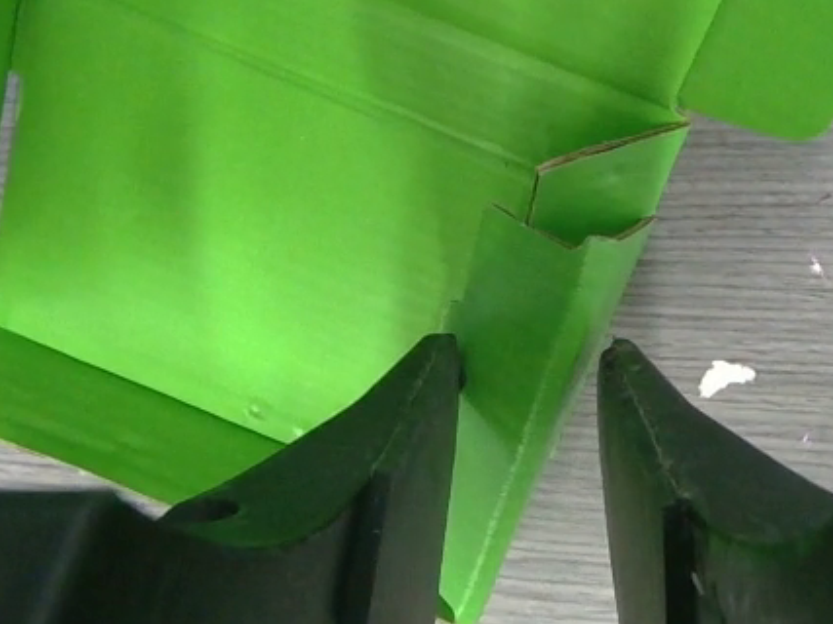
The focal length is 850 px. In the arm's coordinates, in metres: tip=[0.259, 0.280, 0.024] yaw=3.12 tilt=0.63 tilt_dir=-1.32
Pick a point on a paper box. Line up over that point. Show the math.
Paper box: pixel (363, 2)
Going straight down, the gripper lands at: (523, 358)
Gap right in the image ≈ -0.023 m
Gap up in the image ≈ 0.061 m
Image right, in the arm's axes = (cos(yaw), sin(yaw)) = (cos(3.12), sin(3.12)) = (-1.000, 0.022)
Image up, in the arm's axes = (-sin(yaw), cos(yaw)) = (-0.022, -1.000)
Move = gap right · image right + gap up · image up = -0.023 · (-1.000, 0.022) + 0.061 · (-0.022, -1.000) = (0.022, -0.062) m
Target = tip + move = (0.259, 0.280) + (0.022, -0.062) = (0.281, 0.218) m
Length of the move = √(0.022² + (-0.062)²) = 0.066 m
Lined up already (within 0.02 m)? 0.066 ≥ 0.02, so no
